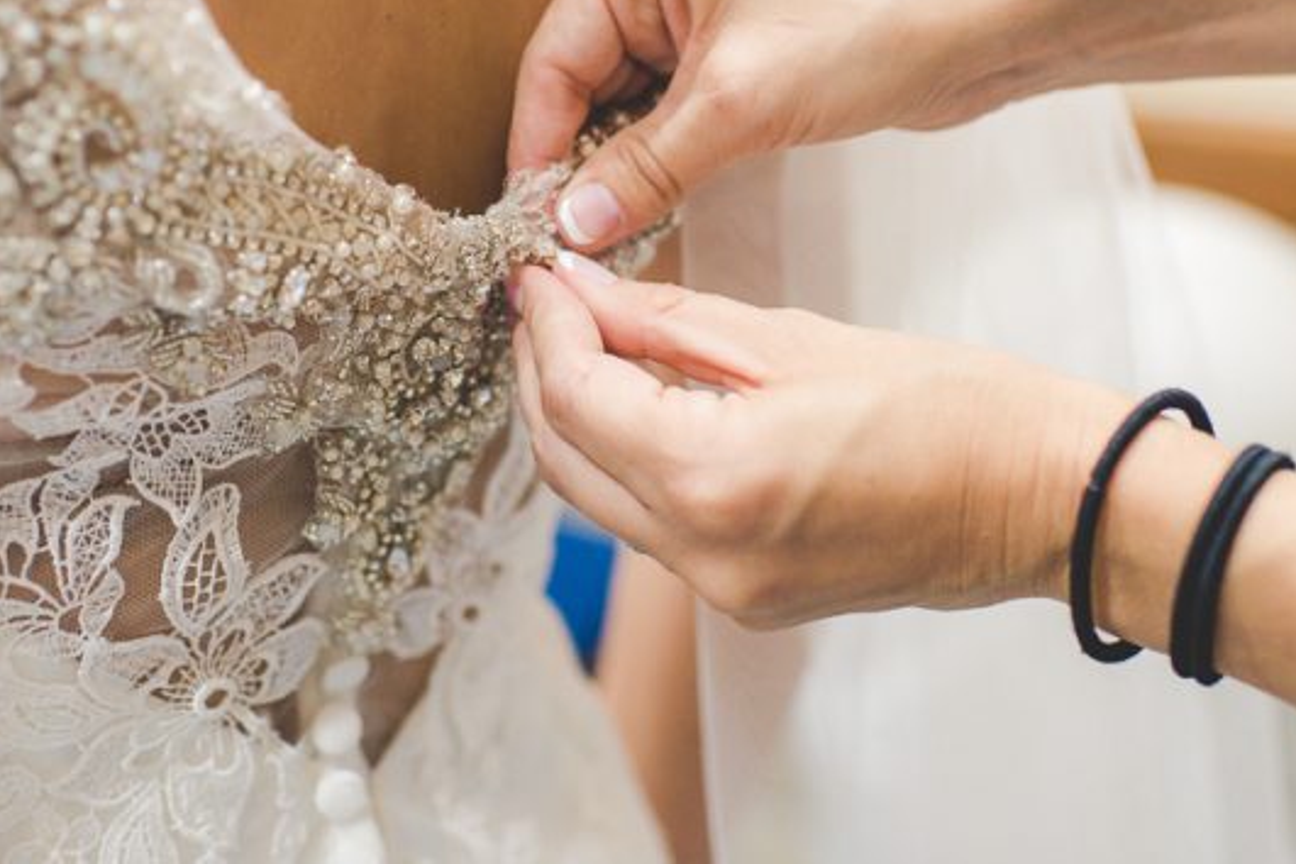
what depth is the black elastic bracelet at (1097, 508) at 19.5 inches or so.
